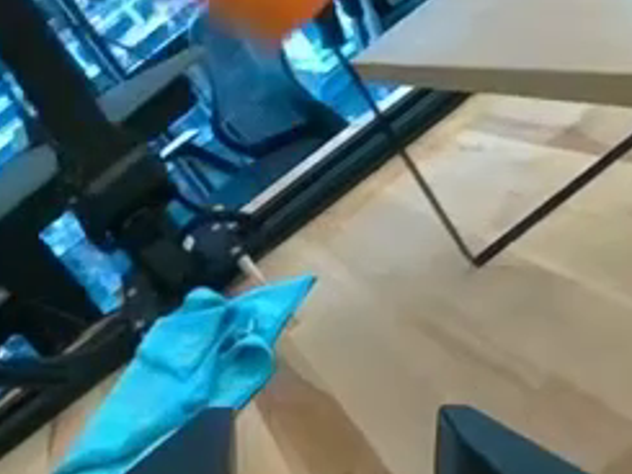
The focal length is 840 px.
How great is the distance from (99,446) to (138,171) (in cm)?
23.3

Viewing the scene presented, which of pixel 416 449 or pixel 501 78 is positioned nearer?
pixel 501 78

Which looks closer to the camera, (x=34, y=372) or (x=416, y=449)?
(x=416, y=449)

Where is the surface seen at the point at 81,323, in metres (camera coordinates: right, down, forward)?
(-0.317, 0.117, 1.108)

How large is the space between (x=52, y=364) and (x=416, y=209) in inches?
14.35

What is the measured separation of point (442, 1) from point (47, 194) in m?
0.733

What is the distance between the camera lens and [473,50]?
34.6cm

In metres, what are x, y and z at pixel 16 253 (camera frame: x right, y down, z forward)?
(-0.389, 0.022, 1.066)

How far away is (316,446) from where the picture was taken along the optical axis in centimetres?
45.8

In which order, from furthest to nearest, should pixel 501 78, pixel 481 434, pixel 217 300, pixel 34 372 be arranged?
pixel 34 372, pixel 217 300, pixel 501 78, pixel 481 434

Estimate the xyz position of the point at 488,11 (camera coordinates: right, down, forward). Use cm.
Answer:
(7.6, -9.9, 38.4)

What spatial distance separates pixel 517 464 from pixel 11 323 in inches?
42.48

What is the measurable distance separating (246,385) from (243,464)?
82 mm

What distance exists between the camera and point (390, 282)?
0.573 metres

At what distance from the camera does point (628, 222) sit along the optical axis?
465mm

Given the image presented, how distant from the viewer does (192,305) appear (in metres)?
0.685

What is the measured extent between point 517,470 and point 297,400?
43.4cm

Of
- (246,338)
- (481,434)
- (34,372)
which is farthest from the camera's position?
(34,372)

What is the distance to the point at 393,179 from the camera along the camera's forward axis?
2.425ft

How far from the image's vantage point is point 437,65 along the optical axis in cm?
35.8

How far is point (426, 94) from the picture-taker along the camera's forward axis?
81.9 centimetres

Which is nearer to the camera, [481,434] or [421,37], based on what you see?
[481,434]

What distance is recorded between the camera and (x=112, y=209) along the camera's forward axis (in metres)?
0.692
